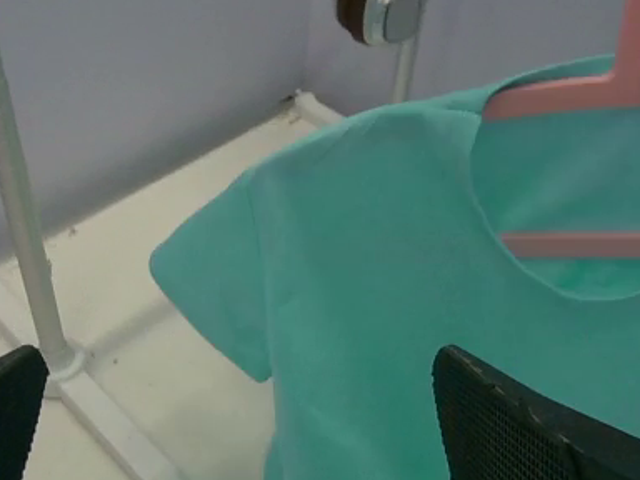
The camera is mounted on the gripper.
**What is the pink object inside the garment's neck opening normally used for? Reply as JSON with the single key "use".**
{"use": "hanging clothes"}

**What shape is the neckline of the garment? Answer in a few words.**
Rounded scoop

**How much further from the camera does the spot at (169, 195) appear to be than the rack post at pixel (5, 160)? A rough figure will do. Answer in a sentence.**
The spot at (169, 195) is farther by 406 mm.

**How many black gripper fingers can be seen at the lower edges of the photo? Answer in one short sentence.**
There are two black gripper fingers.

**Along the optical axis, what's the offset from the spot at (10, 460) to the spot at (304, 127)? A rough figure will do. Tell me briefly.**
909 mm behind.

